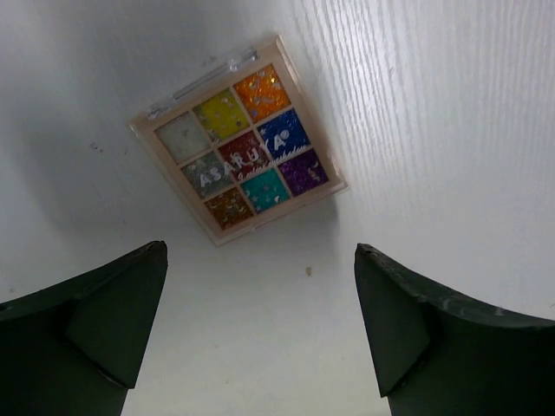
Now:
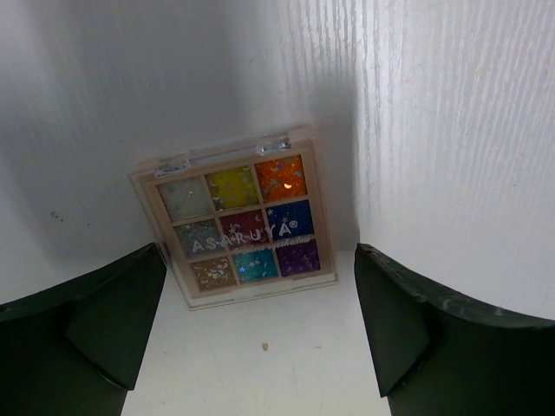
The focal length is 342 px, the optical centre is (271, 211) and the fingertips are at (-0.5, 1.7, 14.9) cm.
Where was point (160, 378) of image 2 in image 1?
[209, 319]
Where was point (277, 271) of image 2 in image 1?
[288, 192]
